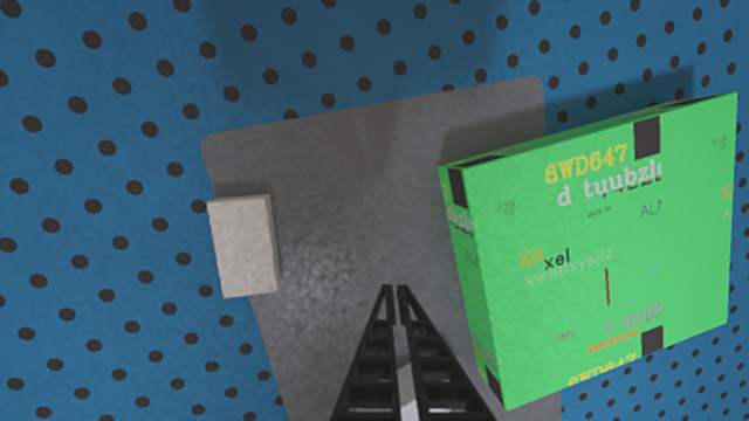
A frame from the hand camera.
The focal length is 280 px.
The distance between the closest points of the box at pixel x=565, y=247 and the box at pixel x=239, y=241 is 11 centimeters.
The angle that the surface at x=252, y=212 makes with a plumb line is 90°.
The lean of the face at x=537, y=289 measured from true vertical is 90°.
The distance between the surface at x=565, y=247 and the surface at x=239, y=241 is 20 centimeters.
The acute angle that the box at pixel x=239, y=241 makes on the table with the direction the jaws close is 86°.
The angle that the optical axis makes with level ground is 75°.
